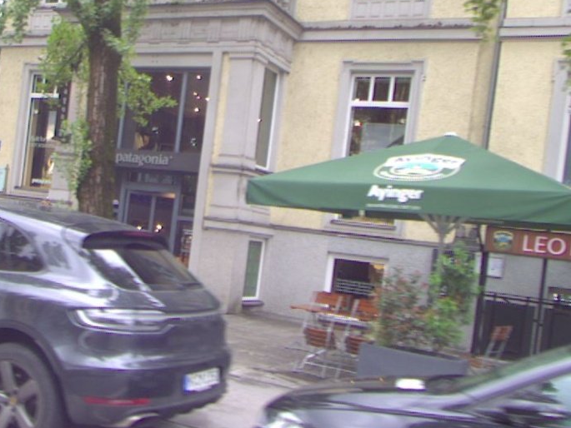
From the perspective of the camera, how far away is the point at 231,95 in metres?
15.6

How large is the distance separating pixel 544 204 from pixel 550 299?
18.6 feet

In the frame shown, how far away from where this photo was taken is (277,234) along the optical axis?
1676 centimetres

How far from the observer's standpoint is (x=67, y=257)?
5209 millimetres

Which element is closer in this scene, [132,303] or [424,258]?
[132,303]

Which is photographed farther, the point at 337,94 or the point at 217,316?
the point at 337,94

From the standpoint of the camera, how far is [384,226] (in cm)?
1608

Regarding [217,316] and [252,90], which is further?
[252,90]

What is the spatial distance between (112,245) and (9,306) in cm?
83

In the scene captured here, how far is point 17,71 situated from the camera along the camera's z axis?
782 inches

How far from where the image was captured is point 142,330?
5.03m

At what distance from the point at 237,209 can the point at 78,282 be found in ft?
33.6

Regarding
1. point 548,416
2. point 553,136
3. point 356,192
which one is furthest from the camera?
point 553,136

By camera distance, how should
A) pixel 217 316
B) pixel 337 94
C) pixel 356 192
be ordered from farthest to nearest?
pixel 337 94
pixel 356 192
pixel 217 316

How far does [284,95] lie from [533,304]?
604 centimetres

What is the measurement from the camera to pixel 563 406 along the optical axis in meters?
3.65

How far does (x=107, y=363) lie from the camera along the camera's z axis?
16.0ft

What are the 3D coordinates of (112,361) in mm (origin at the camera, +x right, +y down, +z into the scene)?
(-1051, 867, 4896)

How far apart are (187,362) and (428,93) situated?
454 inches

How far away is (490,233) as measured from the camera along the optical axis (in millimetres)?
13712

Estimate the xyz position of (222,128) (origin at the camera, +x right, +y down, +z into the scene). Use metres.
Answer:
(-1.24, -1.55, 15.67)

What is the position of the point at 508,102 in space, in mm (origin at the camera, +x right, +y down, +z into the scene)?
(3833, -1863, 15412)

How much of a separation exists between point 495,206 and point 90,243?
4.44m
